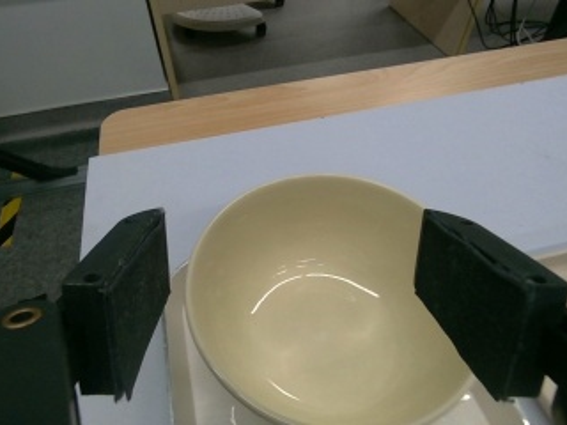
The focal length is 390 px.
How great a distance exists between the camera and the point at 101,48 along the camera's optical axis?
45.72 inches

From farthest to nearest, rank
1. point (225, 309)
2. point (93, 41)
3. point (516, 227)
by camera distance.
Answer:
point (93, 41), point (516, 227), point (225, 309)

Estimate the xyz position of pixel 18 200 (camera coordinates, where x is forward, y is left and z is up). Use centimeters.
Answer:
(109.3, 80.0, 3.5)

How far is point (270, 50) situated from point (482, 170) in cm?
149.9

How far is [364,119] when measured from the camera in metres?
0.342

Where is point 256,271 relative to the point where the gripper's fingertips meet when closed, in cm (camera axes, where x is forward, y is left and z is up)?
(9.3, 1.5, -2.5)

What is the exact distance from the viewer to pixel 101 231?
256 mm

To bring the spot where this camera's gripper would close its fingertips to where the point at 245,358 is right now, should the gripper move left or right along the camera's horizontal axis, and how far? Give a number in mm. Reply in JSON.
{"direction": "left", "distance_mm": 20}

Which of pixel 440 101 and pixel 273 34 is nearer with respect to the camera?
pixel 440 101

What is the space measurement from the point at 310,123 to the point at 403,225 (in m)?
0.169

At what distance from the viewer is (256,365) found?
0.654ft

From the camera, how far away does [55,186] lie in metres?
1.132

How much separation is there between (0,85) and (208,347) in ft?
4.627

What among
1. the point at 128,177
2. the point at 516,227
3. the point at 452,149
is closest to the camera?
the point at 516,227

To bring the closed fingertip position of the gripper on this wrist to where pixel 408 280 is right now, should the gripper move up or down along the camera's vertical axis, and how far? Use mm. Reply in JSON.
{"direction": "down", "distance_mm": 27}

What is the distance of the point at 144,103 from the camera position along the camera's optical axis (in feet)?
4.356

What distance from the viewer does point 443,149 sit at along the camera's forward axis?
0.317m

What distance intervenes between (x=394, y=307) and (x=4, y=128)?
4.830 ft

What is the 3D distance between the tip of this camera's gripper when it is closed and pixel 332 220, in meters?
0.101

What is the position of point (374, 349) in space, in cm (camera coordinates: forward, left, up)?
(20.6, -4.7, -7.2)

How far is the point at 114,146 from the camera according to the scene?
348 millimetres

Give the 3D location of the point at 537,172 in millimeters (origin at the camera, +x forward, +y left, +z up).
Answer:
(302, -189, 30)

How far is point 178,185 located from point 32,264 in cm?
89.6

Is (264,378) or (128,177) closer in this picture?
(264,378)

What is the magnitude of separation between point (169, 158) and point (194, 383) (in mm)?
180

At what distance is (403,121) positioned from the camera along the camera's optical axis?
0.342 m
